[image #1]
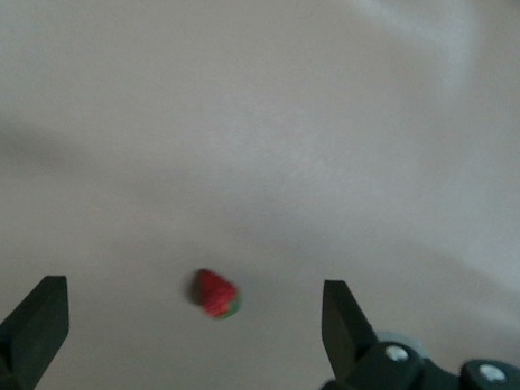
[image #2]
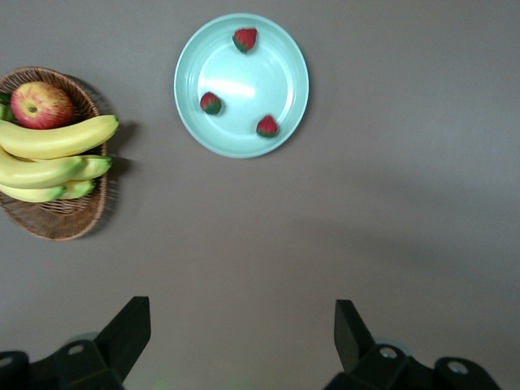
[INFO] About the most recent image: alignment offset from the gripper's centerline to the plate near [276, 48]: 3.0 cm to the right, 25.2 cm up
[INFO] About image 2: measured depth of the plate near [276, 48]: 45.2 cm
